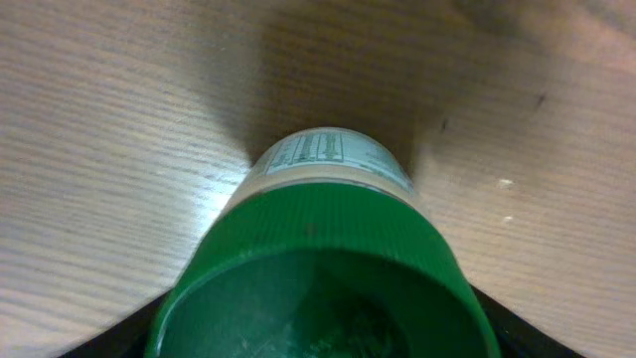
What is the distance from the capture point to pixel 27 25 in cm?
11.4

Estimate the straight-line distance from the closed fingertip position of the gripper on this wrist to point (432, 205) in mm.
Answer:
72

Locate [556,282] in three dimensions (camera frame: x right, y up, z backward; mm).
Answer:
(117, -51, -158)

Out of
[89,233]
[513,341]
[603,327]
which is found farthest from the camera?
[603,327]

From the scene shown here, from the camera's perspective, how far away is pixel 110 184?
0.444ft

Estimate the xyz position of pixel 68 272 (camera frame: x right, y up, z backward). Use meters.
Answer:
(-0.119, -0.044, -0.150)

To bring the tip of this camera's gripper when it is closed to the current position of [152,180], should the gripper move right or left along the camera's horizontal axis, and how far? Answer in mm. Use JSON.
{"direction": "left", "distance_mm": 70}

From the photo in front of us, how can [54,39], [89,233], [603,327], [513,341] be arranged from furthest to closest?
1. [603,327]
2. [89,233]
3. [54,39]
4. [513,341]

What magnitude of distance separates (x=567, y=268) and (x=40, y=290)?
0.837 feet

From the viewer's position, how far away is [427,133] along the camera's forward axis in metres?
0.13

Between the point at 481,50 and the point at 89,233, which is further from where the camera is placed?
the point at 89,233

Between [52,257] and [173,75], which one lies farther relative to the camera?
[52,257]

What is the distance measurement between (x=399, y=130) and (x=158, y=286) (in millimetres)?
133

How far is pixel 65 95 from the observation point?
122 millimetres

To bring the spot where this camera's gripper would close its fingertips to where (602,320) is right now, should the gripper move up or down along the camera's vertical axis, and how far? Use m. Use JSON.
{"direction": "down", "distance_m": 0.040}

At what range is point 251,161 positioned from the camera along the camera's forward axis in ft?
0.44

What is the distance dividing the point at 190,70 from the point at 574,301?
0.21 m

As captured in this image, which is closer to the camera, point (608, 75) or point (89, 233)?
point (608, 75)

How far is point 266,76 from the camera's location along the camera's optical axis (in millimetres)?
122

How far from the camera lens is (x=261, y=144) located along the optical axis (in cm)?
13.1

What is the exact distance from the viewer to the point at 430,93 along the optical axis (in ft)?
0.41

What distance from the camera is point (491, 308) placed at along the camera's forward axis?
76 millimetres

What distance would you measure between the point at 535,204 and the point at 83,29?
194 mm

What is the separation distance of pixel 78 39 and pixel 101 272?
102mm

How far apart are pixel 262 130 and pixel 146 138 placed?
47 mm

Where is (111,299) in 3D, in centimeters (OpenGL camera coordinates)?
(-10.2, -5.9, -15.6)

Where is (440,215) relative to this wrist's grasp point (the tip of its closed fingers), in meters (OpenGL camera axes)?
(0.055, 0.018, -0.049)
